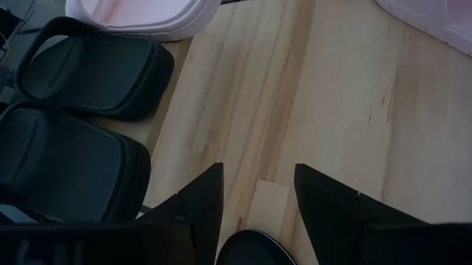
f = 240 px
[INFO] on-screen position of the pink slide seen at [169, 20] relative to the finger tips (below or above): above
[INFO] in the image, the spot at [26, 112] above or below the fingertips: above
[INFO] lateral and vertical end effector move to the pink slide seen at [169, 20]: 2.8 in left / 3.1 in up
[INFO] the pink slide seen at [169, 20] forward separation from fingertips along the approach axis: 5.6 in
